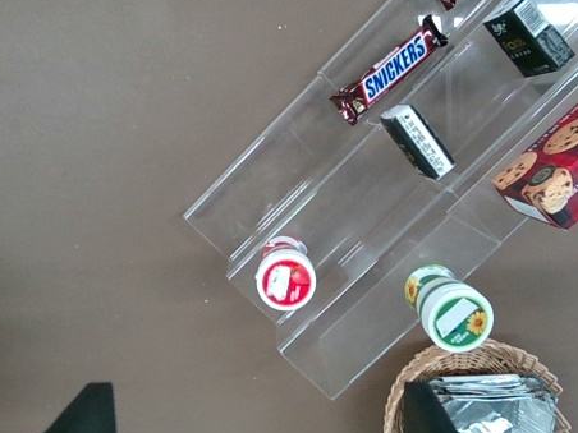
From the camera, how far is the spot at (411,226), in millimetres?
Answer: 598 mm.
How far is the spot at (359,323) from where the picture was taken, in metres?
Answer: That's 0.564 m.
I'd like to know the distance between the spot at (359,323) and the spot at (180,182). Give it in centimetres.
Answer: It's about 26.4 cm.
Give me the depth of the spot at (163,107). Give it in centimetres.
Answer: It's about 58.4 cm away.
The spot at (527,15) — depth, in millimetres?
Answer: I'd estimate 433 mm.
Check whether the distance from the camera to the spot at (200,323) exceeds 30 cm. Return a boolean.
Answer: True
